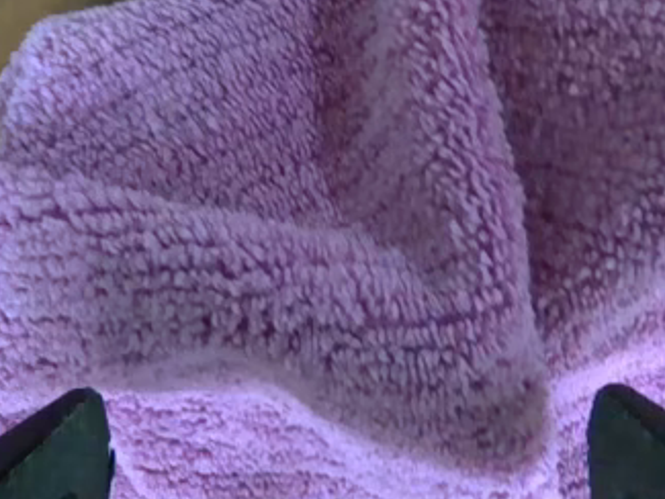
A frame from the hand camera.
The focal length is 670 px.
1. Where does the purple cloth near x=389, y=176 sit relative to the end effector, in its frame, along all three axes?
right 0.3 inches, up 1.3 inches and forward 0.8 inches
